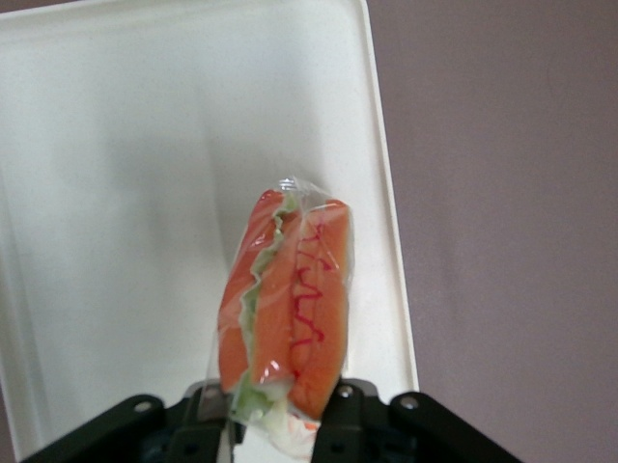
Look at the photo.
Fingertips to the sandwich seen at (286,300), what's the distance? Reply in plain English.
Measured at the fingertips, my distance to the sandwich seen at (286,300) is 35 mm.
